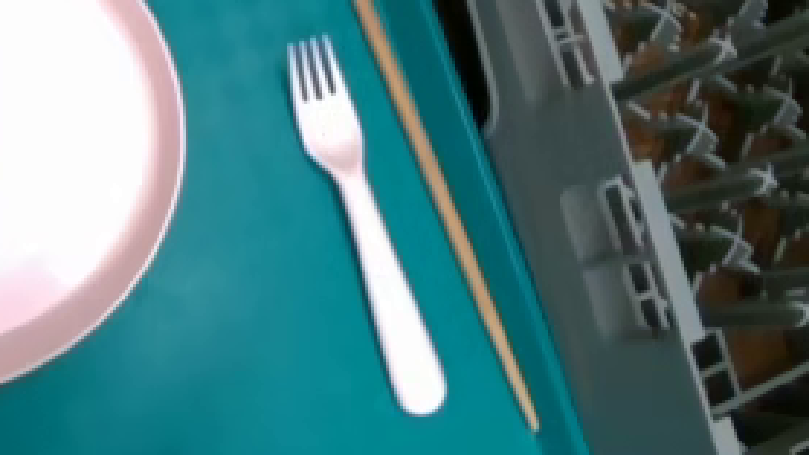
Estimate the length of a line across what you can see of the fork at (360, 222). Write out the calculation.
True size ≈ 16.1 cm
Endpoints: (302, 45), (425, 416)
Apparent size = √((425 - 302)² + (416 - 45)²) = 391 px
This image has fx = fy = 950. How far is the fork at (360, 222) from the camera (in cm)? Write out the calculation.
Distance = focal length · true size / apparent size = 950 · 16.1 / 391 = 39.1 cm
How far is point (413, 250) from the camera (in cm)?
40.0
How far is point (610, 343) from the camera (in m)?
0.370
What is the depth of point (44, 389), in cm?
34.7
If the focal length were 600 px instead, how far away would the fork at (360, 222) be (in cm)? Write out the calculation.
Distance = focal length · true size / apparent size = 600 · 16.1 / 391 = 24.7 cm
